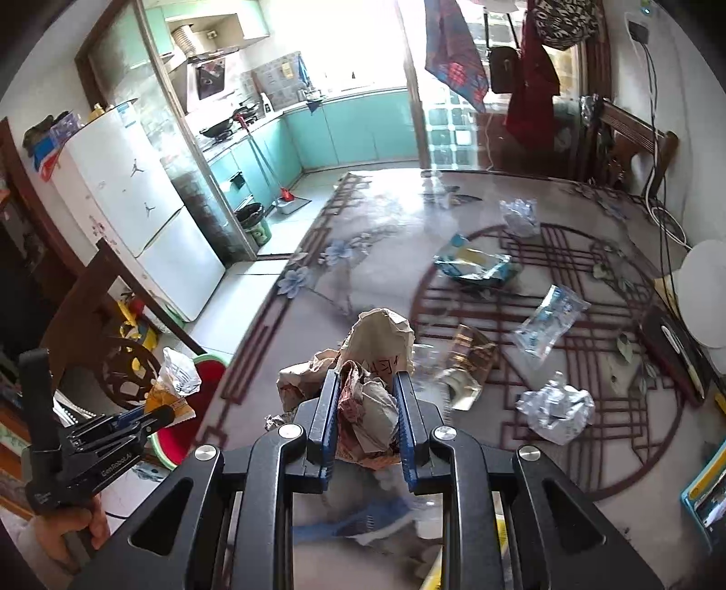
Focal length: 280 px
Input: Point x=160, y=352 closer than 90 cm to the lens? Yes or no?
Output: No.
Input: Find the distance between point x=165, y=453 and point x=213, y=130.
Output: Approximately 248 cm.
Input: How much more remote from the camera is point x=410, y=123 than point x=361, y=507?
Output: Approximately 184 cm.
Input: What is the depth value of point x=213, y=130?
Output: Approximately 181 cm.
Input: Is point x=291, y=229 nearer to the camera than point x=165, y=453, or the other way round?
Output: Point x=165, y=453.
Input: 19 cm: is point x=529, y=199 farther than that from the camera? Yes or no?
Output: Yes.
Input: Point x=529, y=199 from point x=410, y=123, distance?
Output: Approximately 213 cm.
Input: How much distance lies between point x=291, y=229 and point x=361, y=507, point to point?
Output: Approximately 201 cm.
